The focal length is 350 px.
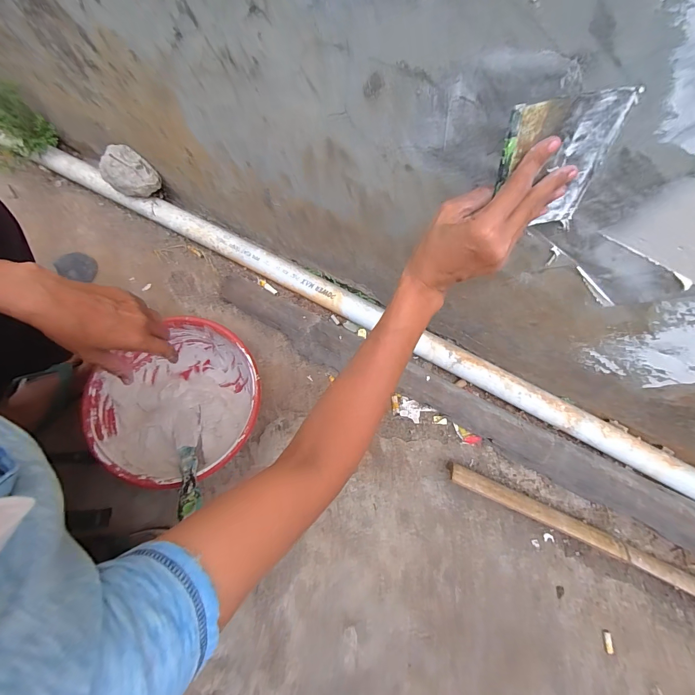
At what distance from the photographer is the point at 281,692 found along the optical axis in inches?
19.50

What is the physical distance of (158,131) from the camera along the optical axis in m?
0.581

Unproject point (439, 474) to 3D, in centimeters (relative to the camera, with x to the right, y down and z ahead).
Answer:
(15.5, 21.5, 59.8)

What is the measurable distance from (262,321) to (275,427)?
0.204m

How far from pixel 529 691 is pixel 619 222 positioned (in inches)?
24.91

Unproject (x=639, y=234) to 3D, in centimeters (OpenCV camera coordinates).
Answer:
(27.0, -10.5, 32.6)

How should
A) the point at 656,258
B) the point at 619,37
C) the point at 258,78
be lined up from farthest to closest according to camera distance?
the point at 258,78 → the point at 656,258 → the point at 619,37

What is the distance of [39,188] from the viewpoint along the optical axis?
821 millimetres

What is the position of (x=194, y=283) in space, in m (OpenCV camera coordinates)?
(-0.310, -0.129, 0.714)

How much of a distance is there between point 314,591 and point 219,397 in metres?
0.341

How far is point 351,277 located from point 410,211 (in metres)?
0.223

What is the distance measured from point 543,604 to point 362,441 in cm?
47.0

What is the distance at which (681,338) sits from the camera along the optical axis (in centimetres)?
39.4

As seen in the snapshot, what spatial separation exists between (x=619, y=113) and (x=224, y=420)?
59.1 cm

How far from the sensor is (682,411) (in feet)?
1.606

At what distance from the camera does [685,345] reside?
15.75 inches

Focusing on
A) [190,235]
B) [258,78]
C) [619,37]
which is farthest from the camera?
[190,235]

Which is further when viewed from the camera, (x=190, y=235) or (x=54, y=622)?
(x=190, y=235)

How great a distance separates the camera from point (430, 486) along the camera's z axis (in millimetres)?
593

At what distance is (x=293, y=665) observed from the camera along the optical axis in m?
0.508

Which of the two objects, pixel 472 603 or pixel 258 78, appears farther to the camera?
pixel 472 603

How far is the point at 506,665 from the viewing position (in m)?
0.514

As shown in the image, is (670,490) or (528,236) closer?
(528,236)
